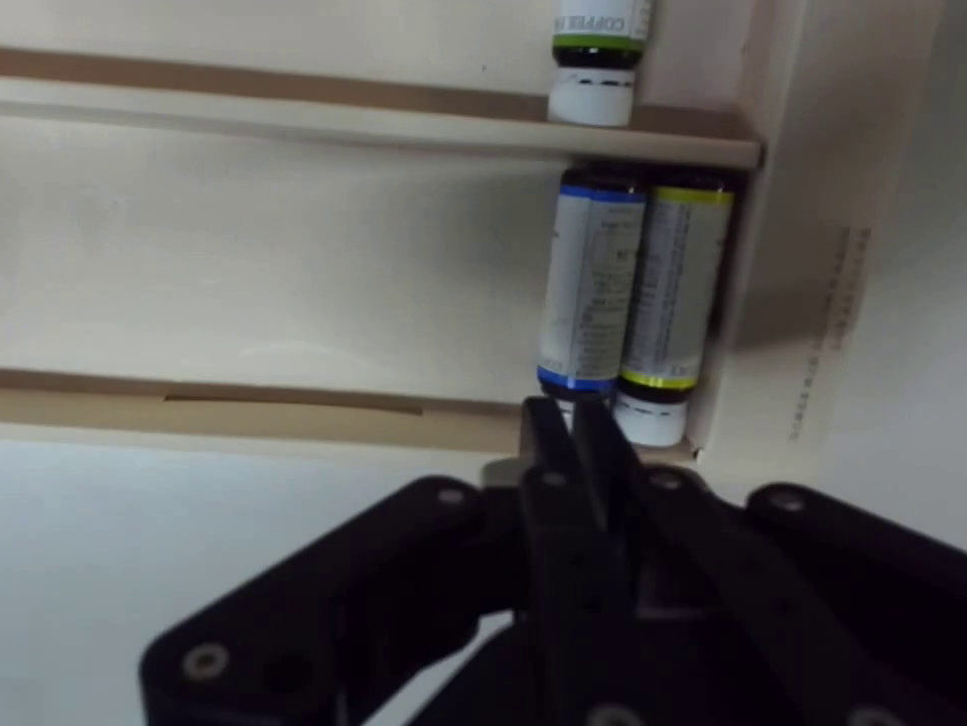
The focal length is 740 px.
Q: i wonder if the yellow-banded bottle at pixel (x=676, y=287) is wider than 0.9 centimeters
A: Yes.
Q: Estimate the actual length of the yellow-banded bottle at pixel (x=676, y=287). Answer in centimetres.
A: 7.5 centimeters.
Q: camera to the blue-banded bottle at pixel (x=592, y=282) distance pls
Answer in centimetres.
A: 19.7 centimeters.
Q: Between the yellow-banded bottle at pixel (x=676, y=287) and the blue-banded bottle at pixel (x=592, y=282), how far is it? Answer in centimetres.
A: 2.4 centimeters.
